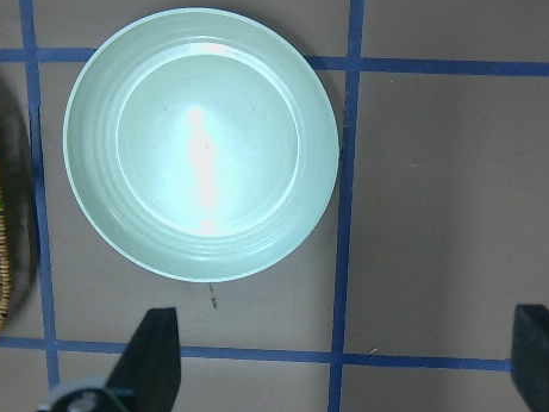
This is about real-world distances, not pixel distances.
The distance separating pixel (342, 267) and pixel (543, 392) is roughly 32 cm.
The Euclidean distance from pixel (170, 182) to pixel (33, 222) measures 12 cm.
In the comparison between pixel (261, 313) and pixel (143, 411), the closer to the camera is pixel (143, 411).
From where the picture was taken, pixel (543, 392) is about 12 cm away.
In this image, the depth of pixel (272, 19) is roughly 40 cm.
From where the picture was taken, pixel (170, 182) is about 43 cm away.
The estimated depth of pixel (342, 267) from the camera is 44 cm.
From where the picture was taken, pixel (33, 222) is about 45 cm away.
